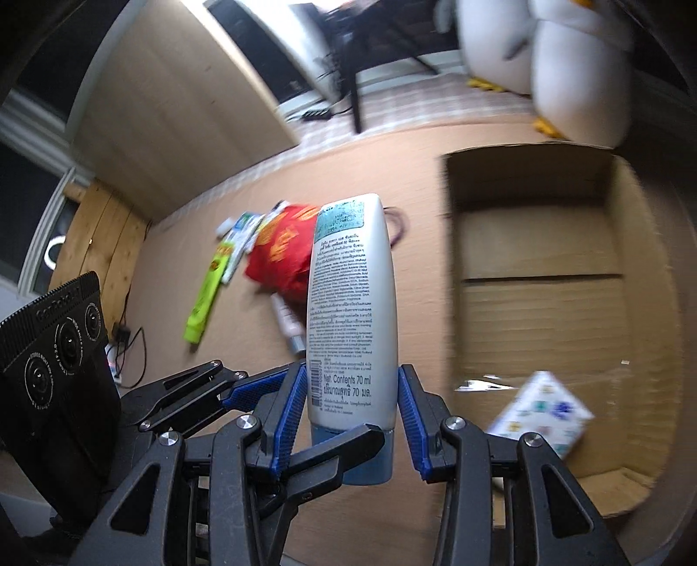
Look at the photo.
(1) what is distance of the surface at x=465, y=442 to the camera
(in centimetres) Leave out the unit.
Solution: 6.6
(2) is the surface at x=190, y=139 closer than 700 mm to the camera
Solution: Yes
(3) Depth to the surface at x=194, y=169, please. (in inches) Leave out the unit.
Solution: 17.5
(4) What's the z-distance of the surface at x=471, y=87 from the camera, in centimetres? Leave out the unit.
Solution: 27.1
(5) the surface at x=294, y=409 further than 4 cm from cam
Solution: Yes
